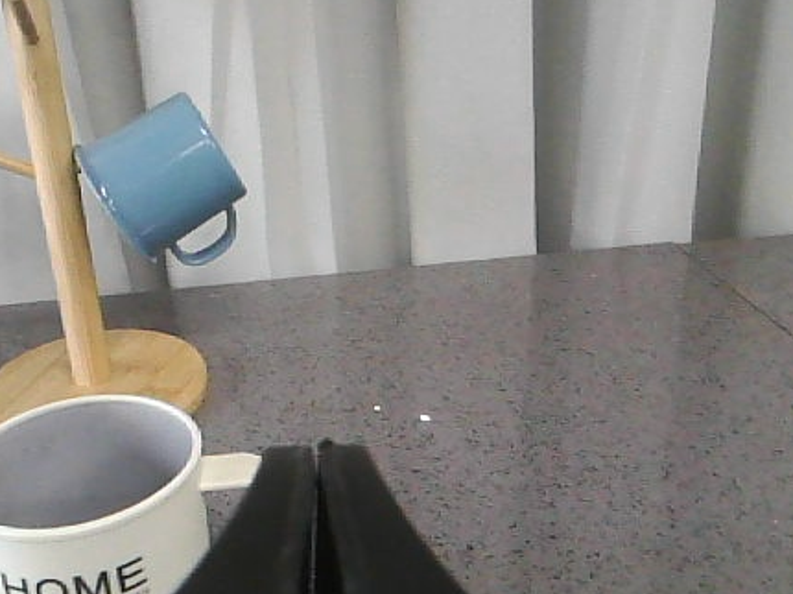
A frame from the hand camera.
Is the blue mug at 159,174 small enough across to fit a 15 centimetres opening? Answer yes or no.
yes
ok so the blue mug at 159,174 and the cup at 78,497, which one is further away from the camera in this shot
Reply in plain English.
Looks like the blue mug.
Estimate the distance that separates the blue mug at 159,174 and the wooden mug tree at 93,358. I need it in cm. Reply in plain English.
That's roughly 12 centimetres.
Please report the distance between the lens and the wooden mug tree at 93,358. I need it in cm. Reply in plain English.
Its depth is about 51 centimetres.
